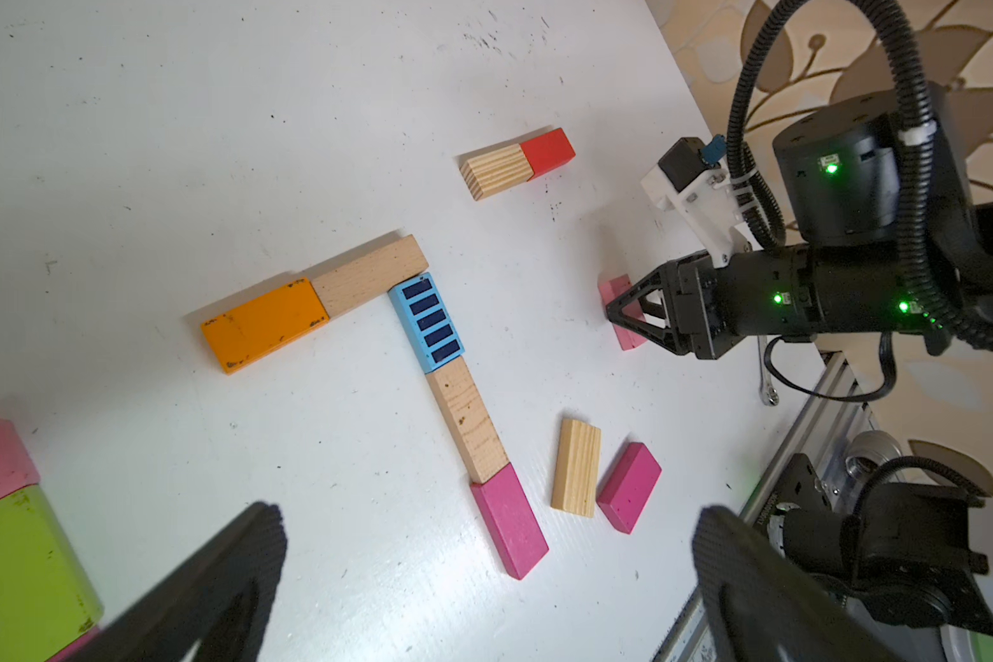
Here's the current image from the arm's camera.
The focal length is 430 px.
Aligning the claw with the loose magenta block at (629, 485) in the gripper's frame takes 0.11 meters to the right and 0.19 meters down.
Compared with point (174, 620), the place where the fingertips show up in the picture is higher.
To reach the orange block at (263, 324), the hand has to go left.
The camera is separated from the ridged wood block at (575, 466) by 0.32 meters.
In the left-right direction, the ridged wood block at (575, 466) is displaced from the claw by 0.06 meters to the right.
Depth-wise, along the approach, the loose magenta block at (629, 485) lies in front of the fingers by 0.17 meters.
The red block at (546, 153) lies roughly 0.33 meters from the fingertips.
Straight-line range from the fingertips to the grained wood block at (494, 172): 0.29 meters.
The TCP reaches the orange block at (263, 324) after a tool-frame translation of 0.12 meters to the left, 0.04 meters down and 0.14 meters forward.
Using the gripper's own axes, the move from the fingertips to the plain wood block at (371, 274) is 0.08 meters to the left, 0.03 meters down and 0.18 meters forward.
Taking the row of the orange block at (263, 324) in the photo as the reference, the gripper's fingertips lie below it.
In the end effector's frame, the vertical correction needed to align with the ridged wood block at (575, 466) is 0.17 meters down.
